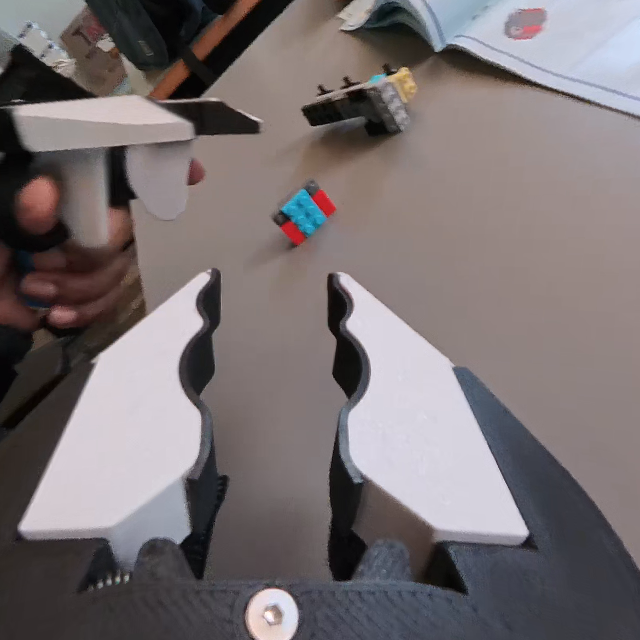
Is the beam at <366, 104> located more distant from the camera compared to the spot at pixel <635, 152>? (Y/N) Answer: Y.
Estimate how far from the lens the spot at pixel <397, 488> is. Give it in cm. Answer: 7.1 cm.
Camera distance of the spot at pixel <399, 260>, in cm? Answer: 21.3 cm.
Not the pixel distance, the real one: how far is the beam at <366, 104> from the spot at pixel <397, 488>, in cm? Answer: 24.6 cm.
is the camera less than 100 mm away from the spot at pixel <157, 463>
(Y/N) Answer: Y.
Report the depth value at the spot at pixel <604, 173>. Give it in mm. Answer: 179 mm.
